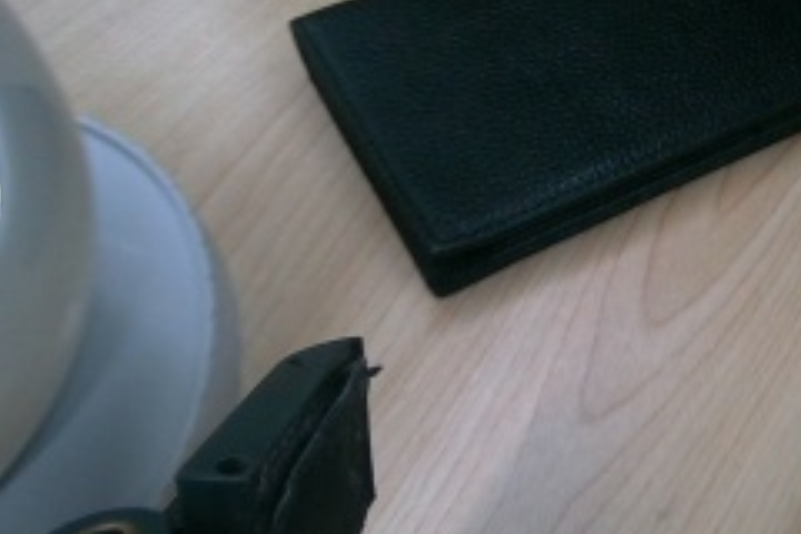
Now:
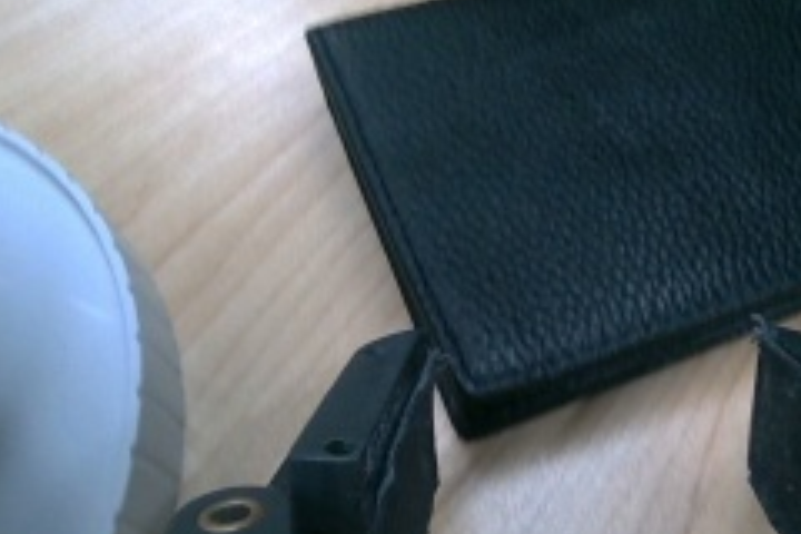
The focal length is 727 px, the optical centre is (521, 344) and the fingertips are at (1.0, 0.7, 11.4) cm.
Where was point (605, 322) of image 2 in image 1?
[525, 199]
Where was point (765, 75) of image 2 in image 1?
[629, 23]
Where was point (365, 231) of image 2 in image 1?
[349, 166]
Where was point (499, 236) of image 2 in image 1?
[446, 151]
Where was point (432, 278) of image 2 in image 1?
[402, 183]
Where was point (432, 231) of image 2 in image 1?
[399, 152]
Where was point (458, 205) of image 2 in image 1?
[415, 133]
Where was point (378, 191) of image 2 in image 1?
[357, 131]
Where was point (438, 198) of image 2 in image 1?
[401, 130]
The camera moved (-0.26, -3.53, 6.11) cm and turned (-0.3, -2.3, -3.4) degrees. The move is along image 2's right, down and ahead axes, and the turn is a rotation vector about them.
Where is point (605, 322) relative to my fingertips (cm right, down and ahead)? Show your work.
In image 1: (525, 199)
Lens distortion: small
With the camera's turn undone = (525, 199) rotated by (0.3, 2.3, 3.4) degrees = (563, 196)
Disparity in y = 196 - 322 = -126 px
Pixels from centre = 196 - 344 = -148 px
Depth = (focal length × move down - pixels from centre × move ahead) / disparity = (727 × (-3.53) - (-148) × 6.11) / (-126) = (-2566.31 - (-904.28)) / (-126) = -1662.03 / (-126) = 13.2 cm
Right of the camera = (x - centre x) × depth / focal length = (605 - 521) × 13.2 / 727 = 1.5 cm
Down from the camera = (y - centre y) × depth / focal length = (322 - 344) × 13.2 / 727 = -0.4 cm
From the fingertips = (right, down, depth) - fingertips = (1.5, -0.4, 13.2) - (1.0, 0.7, 11.4) = (0.5, -1.1, 1.8) cm
If I closed now, would that point be between the fingertips? no
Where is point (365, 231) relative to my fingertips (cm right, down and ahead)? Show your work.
In image 1: (349, 166)
Lens distortion: small
With the camera's turn undone = (349, 166) rotated by (0.3, 2.3, 3.4) degrees = (390, 155)
Disparity in y = 155 - 231 = -76 px
Pixels from centre = 155 - 344 = -189 px
Depth = (focal length × move down - pixels from centre × move ahead) / disparity = (727 × (-3.53) - (-189) × 6.11) / (-76) = (-2566.31 - (-1154.79)) / (-76) = -1411.52 / (-76) = 18.6 cm
Right of the camera = (x - centre x) × depth / focal length = (365 - 521) × 18.6 / 727 = -4.0 cm
Down from the camera = (y - centre y) × depth / focal length = (231 - 344) × 18.6 / 727 = -2.9 cm
From the fingertips = (right, down, depth) - fingertips = (-4.0, -2.9, 18.6) - (1.0, 0.7, 11.4) = (-5.0, -3.6, 7.2) cm
If I closed now, would that point be between the fingertips? no
